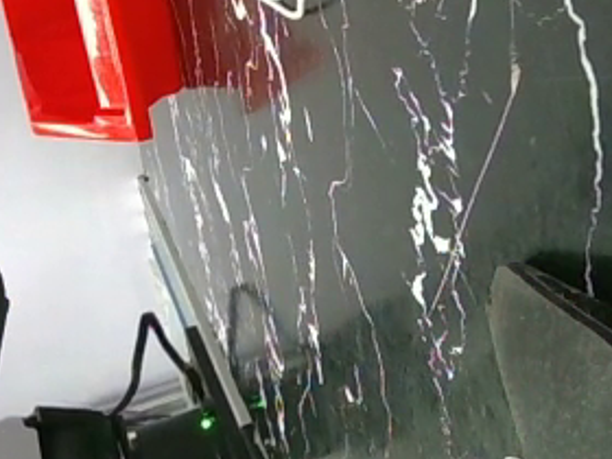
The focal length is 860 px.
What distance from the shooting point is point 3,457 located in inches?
21.99

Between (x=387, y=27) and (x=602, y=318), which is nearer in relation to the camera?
(x=602, y=318)

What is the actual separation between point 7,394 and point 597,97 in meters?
0.910

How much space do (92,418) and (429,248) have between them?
478 mm

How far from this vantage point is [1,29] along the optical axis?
2.303ft

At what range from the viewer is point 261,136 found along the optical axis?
0.991 feet

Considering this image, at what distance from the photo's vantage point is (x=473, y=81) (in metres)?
0.146

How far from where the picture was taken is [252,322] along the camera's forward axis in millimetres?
435

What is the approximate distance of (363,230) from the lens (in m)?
0.224

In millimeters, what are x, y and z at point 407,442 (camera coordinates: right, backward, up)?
(27, -241, -58)

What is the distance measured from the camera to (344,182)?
0.229 m

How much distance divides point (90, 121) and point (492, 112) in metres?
0.305

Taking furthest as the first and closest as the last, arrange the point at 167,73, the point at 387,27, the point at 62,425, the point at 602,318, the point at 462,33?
the point at 62,425 → the point at 167,73 → the point at 387,27 → the point at 462,33 → the point at 602,318

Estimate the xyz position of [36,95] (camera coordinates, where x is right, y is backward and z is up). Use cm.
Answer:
(-14.7, -45.4, 7.3)

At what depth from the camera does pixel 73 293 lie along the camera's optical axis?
88.6 centimetres

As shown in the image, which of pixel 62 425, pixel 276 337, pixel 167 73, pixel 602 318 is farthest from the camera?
pixel 62 425

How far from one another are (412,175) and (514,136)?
0.046m

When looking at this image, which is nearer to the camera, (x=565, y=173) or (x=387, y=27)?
(x=565, y=173)

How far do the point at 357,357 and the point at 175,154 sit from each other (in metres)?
0.288

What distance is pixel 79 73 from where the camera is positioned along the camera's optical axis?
46.8 cm

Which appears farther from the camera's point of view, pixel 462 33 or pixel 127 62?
pixel 127 62

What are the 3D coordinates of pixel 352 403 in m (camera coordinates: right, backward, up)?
(0.015, -0.285, -0.056)
